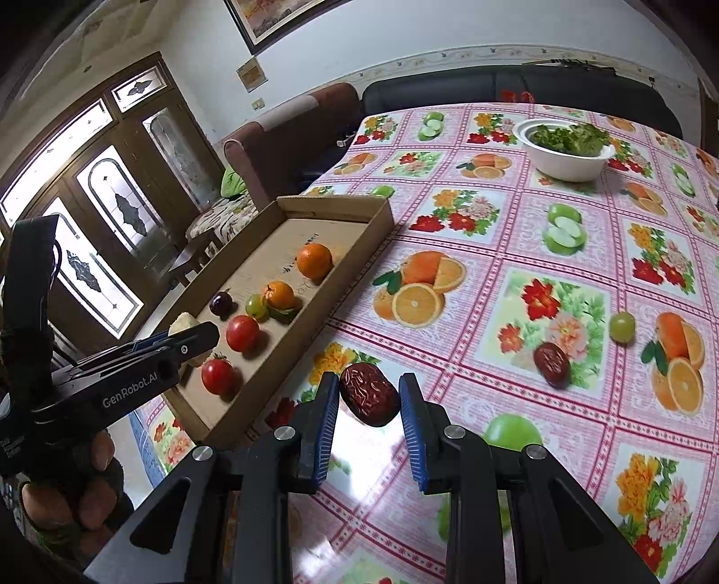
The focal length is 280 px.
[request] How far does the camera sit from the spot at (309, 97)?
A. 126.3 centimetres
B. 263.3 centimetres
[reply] A
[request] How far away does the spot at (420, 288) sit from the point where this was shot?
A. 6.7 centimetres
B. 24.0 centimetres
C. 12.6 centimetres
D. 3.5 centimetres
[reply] B
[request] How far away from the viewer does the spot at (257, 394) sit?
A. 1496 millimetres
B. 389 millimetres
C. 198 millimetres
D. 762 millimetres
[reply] C
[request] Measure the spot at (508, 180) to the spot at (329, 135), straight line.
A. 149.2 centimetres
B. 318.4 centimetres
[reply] A
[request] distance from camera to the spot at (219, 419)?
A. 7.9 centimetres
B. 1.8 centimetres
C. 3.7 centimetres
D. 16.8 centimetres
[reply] D
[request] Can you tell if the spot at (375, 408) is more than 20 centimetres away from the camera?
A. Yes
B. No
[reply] B
